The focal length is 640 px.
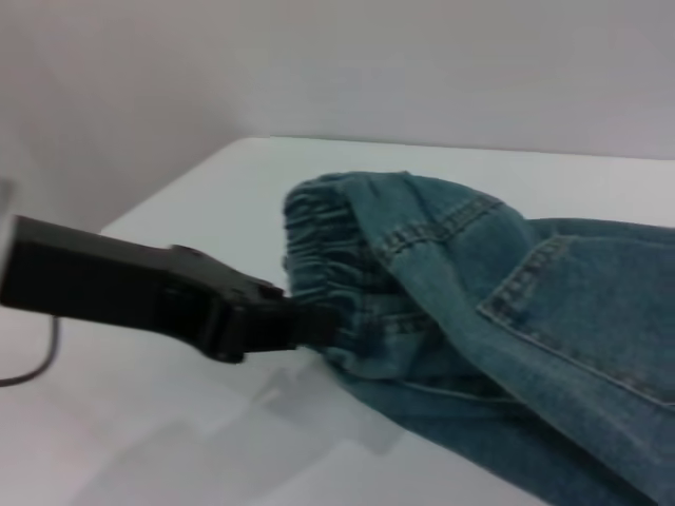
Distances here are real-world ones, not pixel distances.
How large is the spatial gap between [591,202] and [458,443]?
0.637 feet

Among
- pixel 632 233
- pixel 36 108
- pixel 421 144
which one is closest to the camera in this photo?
pixel 632 233

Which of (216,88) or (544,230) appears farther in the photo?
(216,88)

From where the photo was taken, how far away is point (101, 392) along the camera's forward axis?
1.376ft

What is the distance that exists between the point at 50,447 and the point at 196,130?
473mm

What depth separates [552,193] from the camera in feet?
1.402

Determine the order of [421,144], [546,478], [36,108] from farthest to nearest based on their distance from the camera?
[36,108], [421,144], [546,478]

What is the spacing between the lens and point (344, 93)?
22.33 inches

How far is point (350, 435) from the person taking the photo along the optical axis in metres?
0.315

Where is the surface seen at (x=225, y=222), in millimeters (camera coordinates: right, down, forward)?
(-107, -28, 570)

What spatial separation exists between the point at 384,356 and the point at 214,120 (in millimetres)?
495

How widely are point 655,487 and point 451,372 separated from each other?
103mm

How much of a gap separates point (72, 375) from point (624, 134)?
1.331 ft

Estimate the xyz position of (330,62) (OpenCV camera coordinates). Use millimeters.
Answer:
(-12, -164, 548)

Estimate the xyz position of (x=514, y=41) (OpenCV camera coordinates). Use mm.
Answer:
(110, -138, 418)

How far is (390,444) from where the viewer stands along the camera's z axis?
30.2 cm

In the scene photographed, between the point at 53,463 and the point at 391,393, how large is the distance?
210 millimetres

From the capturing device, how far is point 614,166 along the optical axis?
42.7cm

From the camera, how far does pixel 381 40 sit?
0.492 metres

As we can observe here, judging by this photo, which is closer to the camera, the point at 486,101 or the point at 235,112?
the point at 486,101

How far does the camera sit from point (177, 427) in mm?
365

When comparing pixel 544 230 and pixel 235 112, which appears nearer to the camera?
pixel 544 230

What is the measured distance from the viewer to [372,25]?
0.487 metres
